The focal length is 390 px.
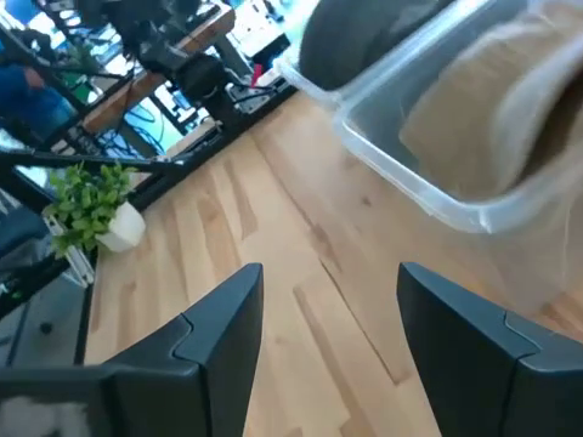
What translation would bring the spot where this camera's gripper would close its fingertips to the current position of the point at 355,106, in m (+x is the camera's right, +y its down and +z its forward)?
(0.040, -0.112, 0.218)

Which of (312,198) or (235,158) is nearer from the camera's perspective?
(312,198)

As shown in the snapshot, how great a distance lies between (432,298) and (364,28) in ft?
1.345

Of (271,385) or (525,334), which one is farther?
(271,385)

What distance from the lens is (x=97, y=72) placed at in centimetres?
175.8

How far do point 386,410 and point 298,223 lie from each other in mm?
255

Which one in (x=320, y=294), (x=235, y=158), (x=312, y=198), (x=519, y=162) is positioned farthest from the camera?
(x=235, y=158)

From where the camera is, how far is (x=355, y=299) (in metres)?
0.384

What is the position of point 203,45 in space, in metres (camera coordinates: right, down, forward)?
(-0.359, -0.708, 1.620)

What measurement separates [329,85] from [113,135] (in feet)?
5.348

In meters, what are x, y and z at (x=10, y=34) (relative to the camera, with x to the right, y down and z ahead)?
(-1.092, -0.715, 1.548)

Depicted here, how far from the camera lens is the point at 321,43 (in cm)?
43.0

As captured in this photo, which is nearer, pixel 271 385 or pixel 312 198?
pixel 271 385

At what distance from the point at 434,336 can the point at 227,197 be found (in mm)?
579

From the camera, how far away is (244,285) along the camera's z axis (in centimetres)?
8.9

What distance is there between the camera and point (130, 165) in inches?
28.57

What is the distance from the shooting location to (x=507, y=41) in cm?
26.3

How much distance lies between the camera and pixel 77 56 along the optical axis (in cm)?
175.5

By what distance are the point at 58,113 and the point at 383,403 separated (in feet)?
6.290

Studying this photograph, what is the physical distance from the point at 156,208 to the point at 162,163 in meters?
0.087

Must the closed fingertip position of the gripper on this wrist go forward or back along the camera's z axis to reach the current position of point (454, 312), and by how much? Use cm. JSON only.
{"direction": "back", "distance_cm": 3.5}

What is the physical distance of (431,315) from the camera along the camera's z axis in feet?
0.274

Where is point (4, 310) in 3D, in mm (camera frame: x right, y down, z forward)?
(-585, 187, 812)

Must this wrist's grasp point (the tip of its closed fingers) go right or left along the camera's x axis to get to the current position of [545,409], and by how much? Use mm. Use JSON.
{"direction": "right", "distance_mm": 21}

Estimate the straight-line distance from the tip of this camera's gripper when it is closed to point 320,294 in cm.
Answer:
31.0

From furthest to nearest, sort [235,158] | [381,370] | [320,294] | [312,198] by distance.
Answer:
[235,158] → [312,198] → [320,294] → [381,370]

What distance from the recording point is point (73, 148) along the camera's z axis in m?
1.668
